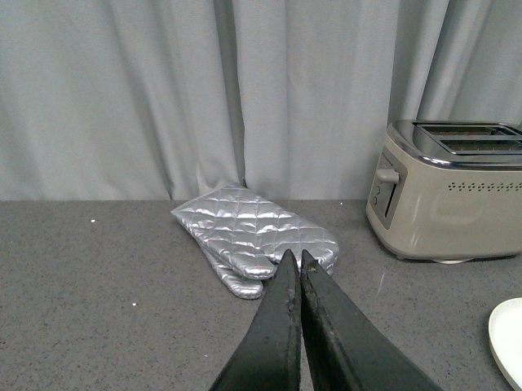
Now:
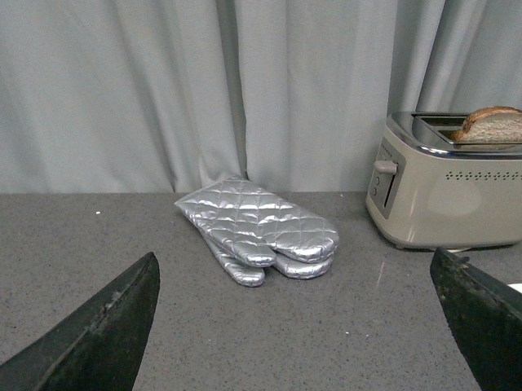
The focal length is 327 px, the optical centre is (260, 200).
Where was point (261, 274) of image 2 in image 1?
[259, 287]
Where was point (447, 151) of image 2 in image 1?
[449, 162]
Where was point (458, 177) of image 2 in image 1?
[461, 188]
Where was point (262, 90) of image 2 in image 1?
[261, 98]
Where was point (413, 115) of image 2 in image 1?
[414, 123]
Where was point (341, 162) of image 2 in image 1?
[340, 170]
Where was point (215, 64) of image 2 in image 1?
[213, 71]
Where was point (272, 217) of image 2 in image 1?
[271, 226]
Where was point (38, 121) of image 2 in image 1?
[32, 128]
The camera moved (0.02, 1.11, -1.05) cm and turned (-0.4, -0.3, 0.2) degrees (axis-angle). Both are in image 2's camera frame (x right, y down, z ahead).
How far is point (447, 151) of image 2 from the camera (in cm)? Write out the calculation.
Match in image 1: (449, 162)
Lens distortion: small
Corrected for the turn = (449, 162) rotated by (0.4, 0.3, -0.2) degrees = (451, 159)
Parallax in y = 159 − 151 = 8 px, too small to triangulate
Depth ≈ 43.0 cm
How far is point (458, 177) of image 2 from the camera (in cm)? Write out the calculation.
Match in image 1: (461, 188)
Lens distortion: small
Corrected for the turn = (461, 188) rotated by (0.4, 0.3, -0.2) degrees = (463, 185)
Parallax in y = 185 − 177 = 8 px, too small to triangulate
Depth ≈ 44.5 cm
